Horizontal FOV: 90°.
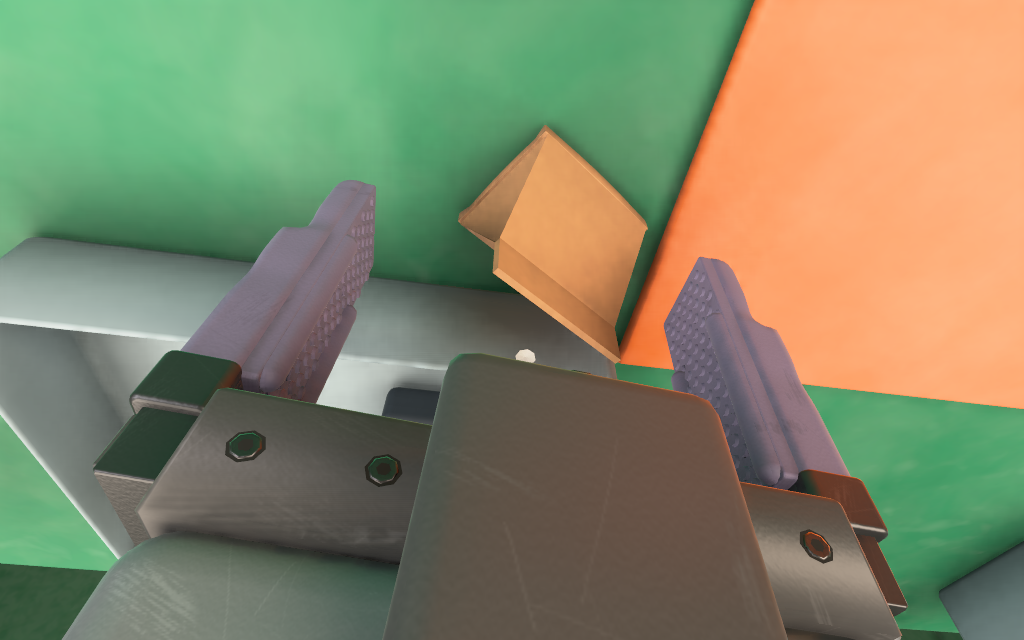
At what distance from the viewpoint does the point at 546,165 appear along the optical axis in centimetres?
15.3

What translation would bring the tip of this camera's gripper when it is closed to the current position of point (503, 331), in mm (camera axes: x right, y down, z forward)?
(-9, 22, 26)

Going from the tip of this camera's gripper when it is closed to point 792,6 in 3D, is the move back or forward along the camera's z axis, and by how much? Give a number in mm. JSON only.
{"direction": "back", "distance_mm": 24}

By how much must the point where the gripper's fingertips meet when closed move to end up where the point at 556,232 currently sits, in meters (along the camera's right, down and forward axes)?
(0.007, -0.007, -0.006)

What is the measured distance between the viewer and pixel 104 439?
0.790 ft

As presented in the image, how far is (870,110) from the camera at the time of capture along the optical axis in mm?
150

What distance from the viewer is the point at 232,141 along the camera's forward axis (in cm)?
16.5

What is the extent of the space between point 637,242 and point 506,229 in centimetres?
5.4

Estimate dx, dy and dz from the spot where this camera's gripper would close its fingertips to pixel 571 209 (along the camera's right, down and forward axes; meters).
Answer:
(0.012, -0.015, -0.001)

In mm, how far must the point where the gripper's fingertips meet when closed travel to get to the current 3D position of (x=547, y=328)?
38

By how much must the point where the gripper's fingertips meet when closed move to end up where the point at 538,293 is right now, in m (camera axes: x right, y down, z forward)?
(0.001, 0.011, -0.021)

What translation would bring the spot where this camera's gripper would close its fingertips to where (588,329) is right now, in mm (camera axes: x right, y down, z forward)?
(16, 21, -12)

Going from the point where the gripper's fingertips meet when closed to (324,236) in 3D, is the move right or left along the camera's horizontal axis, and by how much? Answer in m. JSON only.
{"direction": "left", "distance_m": 0.049}

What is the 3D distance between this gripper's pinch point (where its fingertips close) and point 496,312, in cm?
3.8

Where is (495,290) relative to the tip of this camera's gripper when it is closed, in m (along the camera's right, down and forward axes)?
(-0.012, 0.007, 0.046)

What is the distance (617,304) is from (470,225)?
0.181ft

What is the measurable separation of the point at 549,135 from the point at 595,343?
64 mm

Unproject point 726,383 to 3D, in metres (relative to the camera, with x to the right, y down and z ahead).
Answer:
(0.048, 0.014, 0.116)

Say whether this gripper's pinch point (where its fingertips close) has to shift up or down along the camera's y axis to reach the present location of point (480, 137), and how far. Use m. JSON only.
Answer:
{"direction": "up", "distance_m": 0.039}

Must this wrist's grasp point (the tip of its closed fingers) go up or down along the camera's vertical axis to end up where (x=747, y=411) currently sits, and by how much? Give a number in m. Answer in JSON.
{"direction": "down", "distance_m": 0.037}
